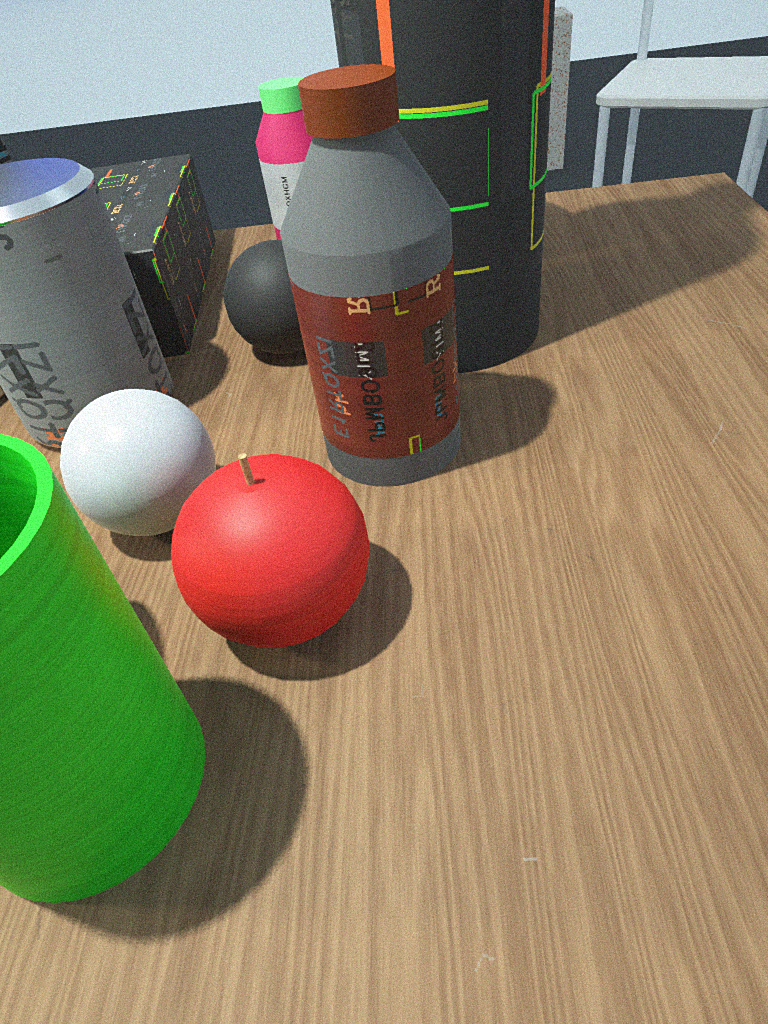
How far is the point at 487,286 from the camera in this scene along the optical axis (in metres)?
0.31

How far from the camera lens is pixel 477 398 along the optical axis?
320 mm

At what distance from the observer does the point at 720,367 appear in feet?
1.04

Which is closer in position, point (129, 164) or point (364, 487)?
point (364, 487)

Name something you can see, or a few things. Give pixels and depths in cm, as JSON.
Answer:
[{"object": "bottle", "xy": [373, 284], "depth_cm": 22.1}]

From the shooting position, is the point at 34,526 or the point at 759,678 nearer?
the point at 34,526

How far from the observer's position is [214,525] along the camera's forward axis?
19.4 centimetres

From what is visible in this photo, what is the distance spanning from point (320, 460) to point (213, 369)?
0.11m

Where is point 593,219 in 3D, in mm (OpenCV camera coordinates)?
(140, -196, 454)

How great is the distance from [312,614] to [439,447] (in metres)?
0.10

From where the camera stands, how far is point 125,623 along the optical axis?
15.9cm

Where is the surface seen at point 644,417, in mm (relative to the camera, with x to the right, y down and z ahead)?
(113, -41, 295)

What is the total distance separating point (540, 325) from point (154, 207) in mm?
228

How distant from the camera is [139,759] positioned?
16.5 cm

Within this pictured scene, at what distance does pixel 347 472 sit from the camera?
0.28 m

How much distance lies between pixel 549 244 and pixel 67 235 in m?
0.29

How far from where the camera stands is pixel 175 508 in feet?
0.82

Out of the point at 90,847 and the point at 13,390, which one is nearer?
the point at 90,847
